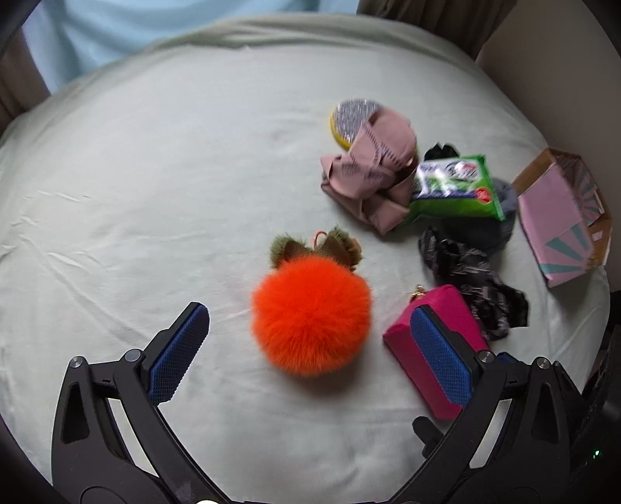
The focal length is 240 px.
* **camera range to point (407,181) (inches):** 7
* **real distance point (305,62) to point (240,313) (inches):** 15
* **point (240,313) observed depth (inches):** 6
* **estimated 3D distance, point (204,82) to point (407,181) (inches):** 12
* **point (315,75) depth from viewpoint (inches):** 11
